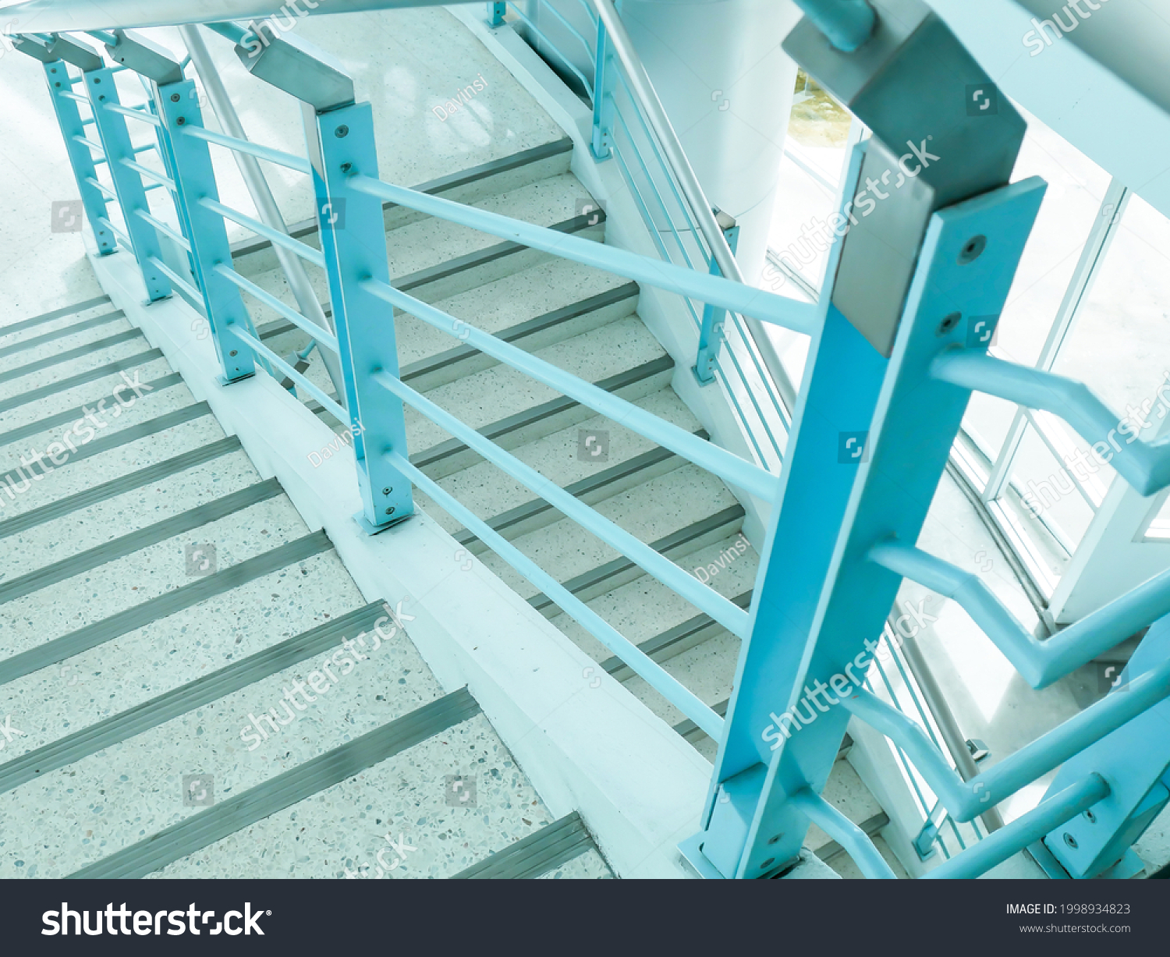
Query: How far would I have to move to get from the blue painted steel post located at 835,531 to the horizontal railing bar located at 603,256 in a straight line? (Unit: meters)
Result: 0.47
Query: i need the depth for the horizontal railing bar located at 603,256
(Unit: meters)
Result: 1.82
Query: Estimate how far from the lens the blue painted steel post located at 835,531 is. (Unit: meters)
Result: 1.73
